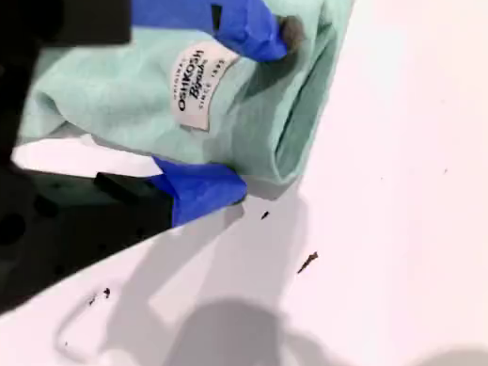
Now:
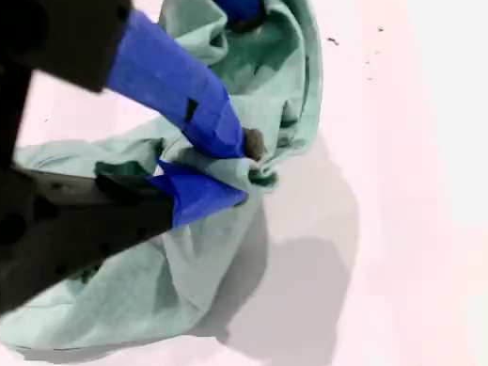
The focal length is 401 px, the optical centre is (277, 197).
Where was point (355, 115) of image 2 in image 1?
out of view
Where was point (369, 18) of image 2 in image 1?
out of view
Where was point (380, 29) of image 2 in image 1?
out of view
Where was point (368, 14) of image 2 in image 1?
out of view
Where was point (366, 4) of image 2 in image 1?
out of view
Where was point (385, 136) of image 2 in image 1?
out of view
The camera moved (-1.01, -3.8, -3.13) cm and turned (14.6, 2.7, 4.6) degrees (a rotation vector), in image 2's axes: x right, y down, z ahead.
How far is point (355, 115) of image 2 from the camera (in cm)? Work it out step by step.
Match in image 1: out of view, so can't triangulate
Estimated depth: about 18.4 cm
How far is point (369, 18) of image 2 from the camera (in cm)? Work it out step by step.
Match in image 1: out of view, so can't triangulate
Estimated depth: about 20.5 cm
